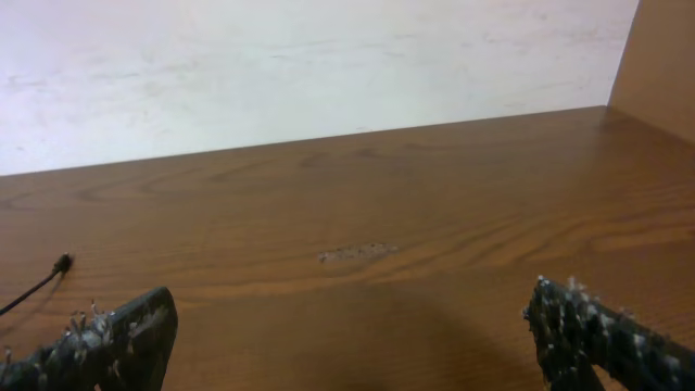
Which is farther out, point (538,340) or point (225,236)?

point (225,236)

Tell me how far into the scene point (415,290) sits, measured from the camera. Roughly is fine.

31 cm

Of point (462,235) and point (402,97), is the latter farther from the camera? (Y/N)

Y

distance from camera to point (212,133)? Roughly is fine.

59 cm

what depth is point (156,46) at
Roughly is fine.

51 cm

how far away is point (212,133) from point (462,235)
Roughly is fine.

43 cm

